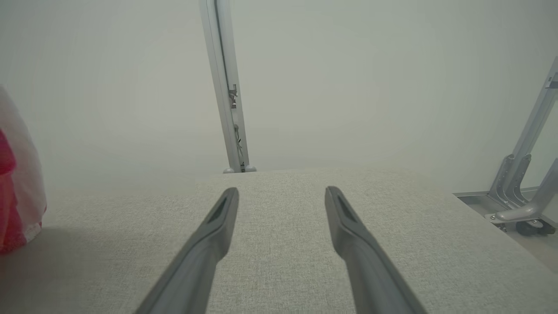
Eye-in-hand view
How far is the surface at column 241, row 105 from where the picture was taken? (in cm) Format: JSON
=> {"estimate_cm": 65.3}
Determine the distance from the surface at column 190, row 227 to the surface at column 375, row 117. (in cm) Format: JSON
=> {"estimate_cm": 62.4}
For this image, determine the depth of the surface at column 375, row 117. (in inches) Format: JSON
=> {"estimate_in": 26.5}
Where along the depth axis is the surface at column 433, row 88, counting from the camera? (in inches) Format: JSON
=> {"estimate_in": 24.9}
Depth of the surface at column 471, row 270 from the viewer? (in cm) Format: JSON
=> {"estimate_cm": 21.2}
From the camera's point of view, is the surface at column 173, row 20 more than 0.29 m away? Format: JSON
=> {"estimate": true}
